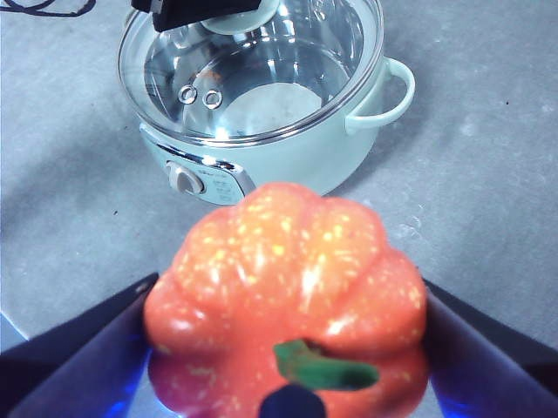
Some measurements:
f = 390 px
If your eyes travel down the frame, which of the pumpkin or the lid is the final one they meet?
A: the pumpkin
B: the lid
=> A
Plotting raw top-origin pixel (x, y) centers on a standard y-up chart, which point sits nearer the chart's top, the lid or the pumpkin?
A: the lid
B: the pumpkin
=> B
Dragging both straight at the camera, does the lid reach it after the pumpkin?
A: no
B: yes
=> B
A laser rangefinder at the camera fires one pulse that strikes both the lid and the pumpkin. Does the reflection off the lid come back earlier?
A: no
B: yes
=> A
